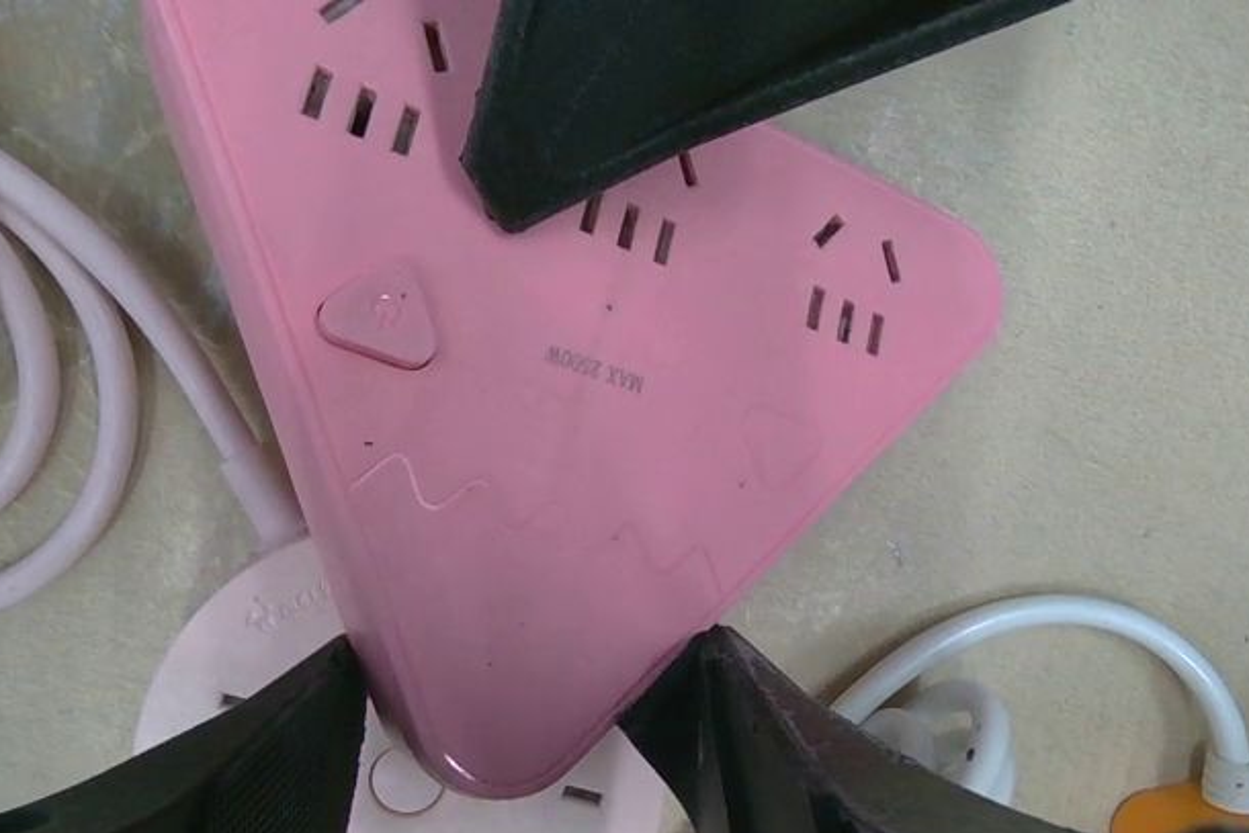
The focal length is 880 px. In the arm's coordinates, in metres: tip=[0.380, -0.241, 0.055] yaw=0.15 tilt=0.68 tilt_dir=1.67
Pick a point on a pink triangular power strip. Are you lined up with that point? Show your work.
Pink triangular power strip: at (582, 400)
Spot straight below the gripper: (540, 642)
Error right in the image ≈ 0.006 m
Error up in the image ≈ 0.041 m
Image right, in the arm's axes = (cos(yaw), sin(yaw)) = (cos(0.15), sin(0.15)) = (0.989, 0.149)
Image up, in the arm's axes = (-sin(yaw), cos(yaw)) = (-0.149, 0.989)
Move = error right × image right + error up × image up = 0.006 × (0.989, 0.149) + 0.041 × (-0.149, 0.989) = (0.000, 0.041) m
Goal = tip + move = (0.380, -0.241) + (0.000, 0.041) = (0.380, -0.200) m
Distance to move = √(0.000² + 0.041²) = 0.041 m
Lined up (within 0.02 m)? 0.041 ≥ 0.02, so no
